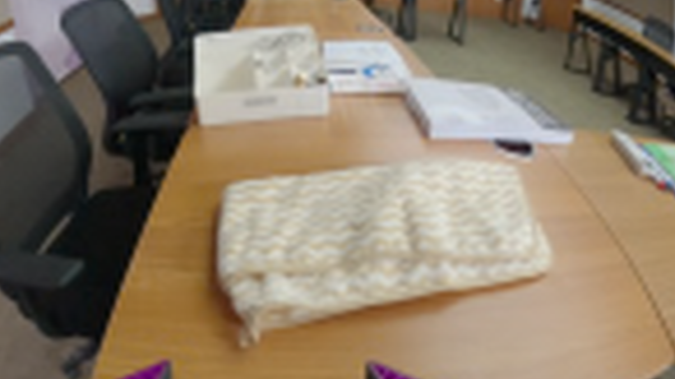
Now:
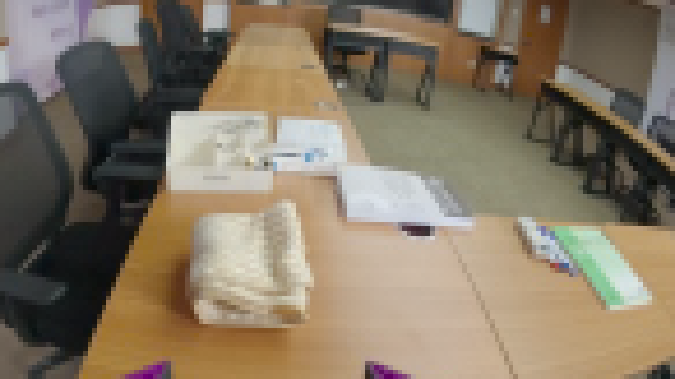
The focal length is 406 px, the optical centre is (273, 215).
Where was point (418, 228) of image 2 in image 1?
[516, 145]
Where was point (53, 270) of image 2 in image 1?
[77, 246]
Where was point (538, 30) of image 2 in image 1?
out of view
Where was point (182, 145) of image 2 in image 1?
[212, 71]
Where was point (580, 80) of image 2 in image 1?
[607, 11]
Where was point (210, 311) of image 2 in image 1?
[276, 274]
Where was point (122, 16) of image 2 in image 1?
out of view
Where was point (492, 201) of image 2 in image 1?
hidden
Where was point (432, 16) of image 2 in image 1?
out of view
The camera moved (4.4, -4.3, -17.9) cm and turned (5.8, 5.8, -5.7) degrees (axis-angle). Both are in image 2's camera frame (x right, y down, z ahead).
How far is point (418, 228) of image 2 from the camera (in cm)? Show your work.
In image 1: (516, 145)
Lens distortion: too large to triangulate
Estimated depth ≈ 77.8 cm
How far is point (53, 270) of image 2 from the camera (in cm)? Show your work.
In image 1: (77, 246)
Lens distortion: too large to triangulate
Estimated depth ≈ 103.1 cm
